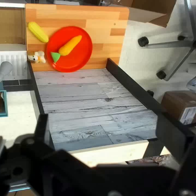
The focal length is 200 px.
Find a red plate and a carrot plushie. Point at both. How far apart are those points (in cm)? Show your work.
Red plate: pixel (83, 56), depth ≈ 80.2 cm
Carrot plushie: pixel (70, 46), depth ≈ 75.9 cm
Offset across the image ≈ 6.1 cm
Depth offset = 80.2 − 75.9 = 4.3 cm
Straight-line distance = √(offset across the image² + depth offset²) = √(6.1² + 4.3²) = 7.5 cm
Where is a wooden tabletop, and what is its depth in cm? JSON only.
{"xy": [105, 25], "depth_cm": 77.1}
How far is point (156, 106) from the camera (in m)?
0.605
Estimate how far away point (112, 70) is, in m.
0.823
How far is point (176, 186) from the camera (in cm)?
7.3
